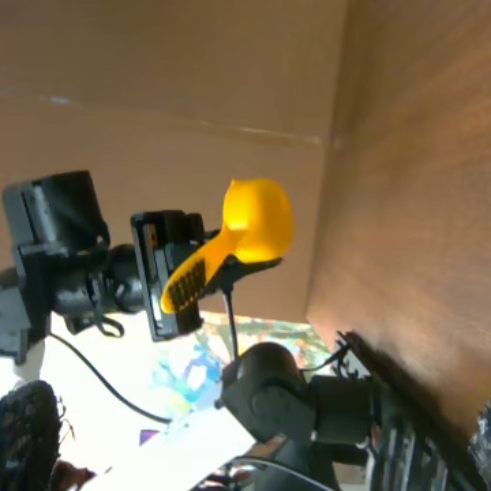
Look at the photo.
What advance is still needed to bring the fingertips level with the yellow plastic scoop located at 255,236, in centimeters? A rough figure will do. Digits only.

22

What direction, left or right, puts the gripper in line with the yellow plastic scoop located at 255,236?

left

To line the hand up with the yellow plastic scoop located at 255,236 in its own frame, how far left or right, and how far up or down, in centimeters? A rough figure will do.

left by 1, down by 5

